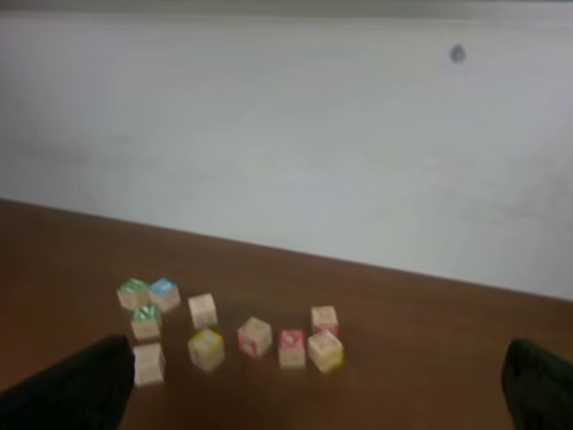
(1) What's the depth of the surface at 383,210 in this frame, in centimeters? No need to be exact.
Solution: 59 cm.
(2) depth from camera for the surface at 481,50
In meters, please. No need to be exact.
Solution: 0.44 m.
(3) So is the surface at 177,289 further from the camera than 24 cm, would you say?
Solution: Yes.
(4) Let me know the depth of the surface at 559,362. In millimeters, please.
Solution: 72 mm.
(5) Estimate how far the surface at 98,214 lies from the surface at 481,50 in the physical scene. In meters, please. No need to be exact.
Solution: 0.75 m.
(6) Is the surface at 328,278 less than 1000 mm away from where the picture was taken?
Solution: Yes.
